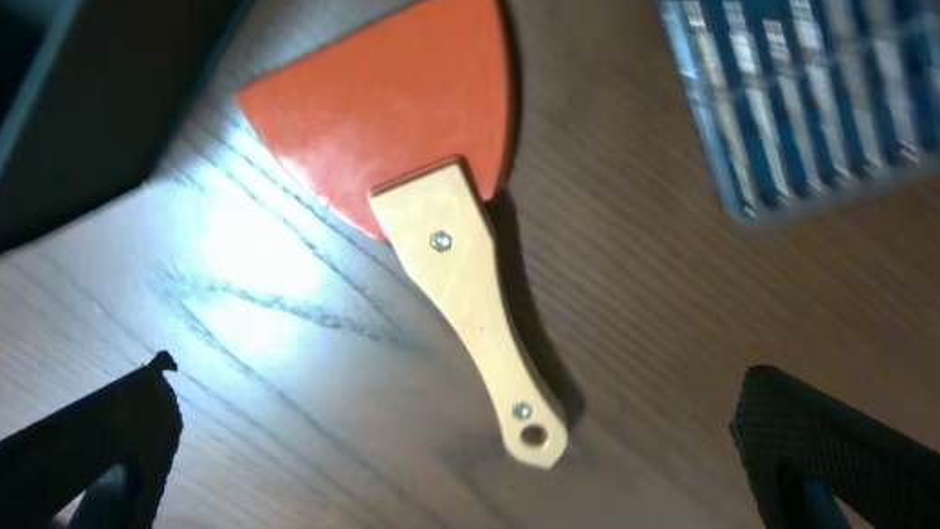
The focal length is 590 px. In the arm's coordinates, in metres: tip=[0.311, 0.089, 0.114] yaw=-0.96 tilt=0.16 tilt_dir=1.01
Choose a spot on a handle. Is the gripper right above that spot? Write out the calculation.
Handle: pixel (430, 213)
Spot straight below the gripper: (472, 212)
Offset right in the image ≈ -0.015 m
Offset up in the image ≈ 0.000 m
Image right, in the arm's axes = (cos(yaw), sin(yaw)) = (cos(-0.96), sin(-0.96)) = (0.574, -0.819)
Image up, in the arm's axes = (-sin(yaw), cos(yaw)) = (0.819, 0.574)
Move = offset right × image right + offset up × image up = -0.015 × (0.574, -0.819) + 0.000 × (0.819, 0.574) = (-0.009, 0.012) m
New position = tip + move = (0.311, 0.089) + (-0.009, 0.012) = (0.302, 0.101) m
Length of the move = √((-0.009)² + 0.012²) = 0.015 m
Lined up (within 0.02 m)? 0.015 < 0.02, so yes
